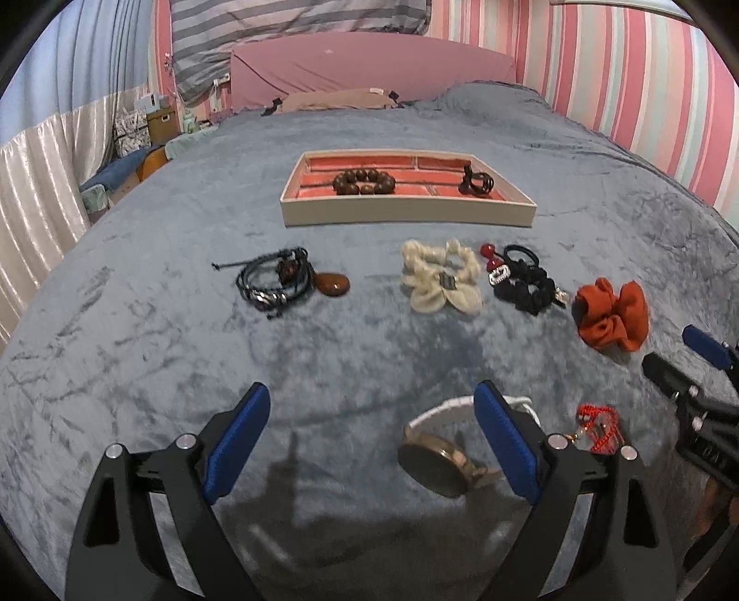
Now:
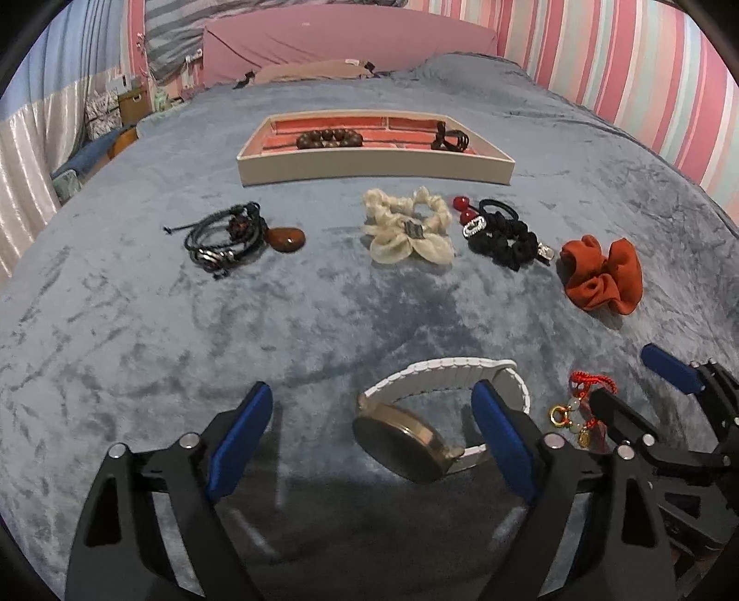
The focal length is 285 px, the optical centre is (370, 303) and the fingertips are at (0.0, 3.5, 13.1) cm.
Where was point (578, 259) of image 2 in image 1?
[590, 304]
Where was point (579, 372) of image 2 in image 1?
[587, 405]
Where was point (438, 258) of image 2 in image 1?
[468, 308]
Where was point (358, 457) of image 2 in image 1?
[400, 477]
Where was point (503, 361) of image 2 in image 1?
[520, 398]
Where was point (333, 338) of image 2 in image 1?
[379, 377]
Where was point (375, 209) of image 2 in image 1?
[414, 262]
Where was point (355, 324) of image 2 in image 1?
[398, 366]
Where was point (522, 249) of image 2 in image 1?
[541, 296]
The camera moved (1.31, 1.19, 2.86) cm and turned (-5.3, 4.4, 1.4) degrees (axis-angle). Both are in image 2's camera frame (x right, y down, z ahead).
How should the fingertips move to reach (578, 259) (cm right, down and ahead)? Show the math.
Same point in image 1: (590, 304)
Lens distortion: too large to triangulate
Depth ≈ 17.6 cm
Right of the camera ≈ 16.1 cm
Down from the camera ≈ -3.4 cm
Offset = (right, down, depth) - fingertips = (16.1, -3.4, 17.6) - (0.0, 3.5, 13.1) = (16.1, -6.9, 4.5) cm
If I closed now, would that point be between the fingertips? no
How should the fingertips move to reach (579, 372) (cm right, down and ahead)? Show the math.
Same point in image 1: (587, 405)
Lens distortion: too large to triangulate
Depth ≈ 13.8 cm
Right of the camera ≈ 13.0 cm
Down from the camera ≈ 4.3 cm
Offset = (right, down, depth) - fingertips = (13.0, 4.3, 13.8) - (0.0, 3.5, 13.1) = (13.0, 0.8, 0.7) cm
If I closed now, would that point be between the fingertips? no
